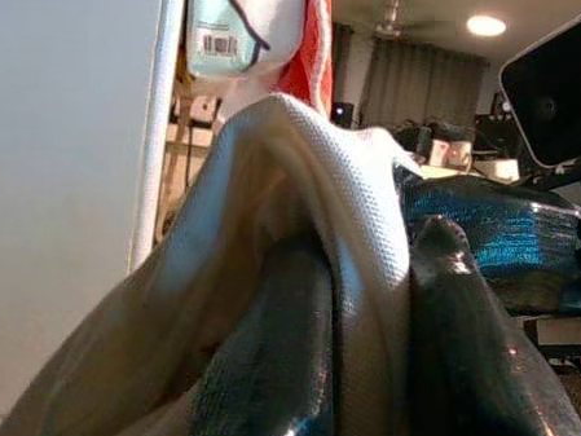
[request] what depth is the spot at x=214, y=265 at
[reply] 4.0 inches
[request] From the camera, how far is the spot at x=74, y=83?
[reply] 12.1 inches
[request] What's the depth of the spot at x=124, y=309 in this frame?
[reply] 4.3 inches
